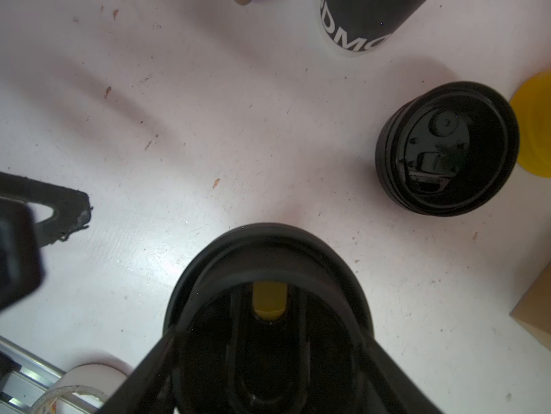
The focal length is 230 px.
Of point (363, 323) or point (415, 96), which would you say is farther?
point (415, 96)

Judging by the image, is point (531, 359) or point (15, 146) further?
point (531, 359)

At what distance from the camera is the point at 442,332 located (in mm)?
233

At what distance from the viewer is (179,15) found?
20.2cm

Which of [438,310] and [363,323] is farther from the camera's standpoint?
[438,310]

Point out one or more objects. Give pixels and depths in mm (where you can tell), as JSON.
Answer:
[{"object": "black white-lettered paper cup", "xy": [359, 21], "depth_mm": 171}, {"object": "black cup lid", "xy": [266, 244]}, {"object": "speckled white table", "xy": [195, 125], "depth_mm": 207}]

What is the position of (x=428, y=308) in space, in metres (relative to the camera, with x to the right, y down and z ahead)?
(0.146, 0.091, 0.231)

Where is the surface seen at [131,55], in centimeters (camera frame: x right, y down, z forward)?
(-13.0, -12.7, 20.0)

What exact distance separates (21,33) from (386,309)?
0.408 m

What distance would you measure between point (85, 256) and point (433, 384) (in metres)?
0.352

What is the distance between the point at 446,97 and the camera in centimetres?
18.2

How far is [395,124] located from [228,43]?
0.157 m

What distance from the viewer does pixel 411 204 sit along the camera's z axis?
0.191 m

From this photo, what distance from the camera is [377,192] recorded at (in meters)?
0.222

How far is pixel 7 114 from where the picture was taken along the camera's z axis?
0.194m

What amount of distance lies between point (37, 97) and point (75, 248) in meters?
0.132

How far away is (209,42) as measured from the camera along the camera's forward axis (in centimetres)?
20.5

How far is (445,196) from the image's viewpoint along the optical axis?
0.191 metres
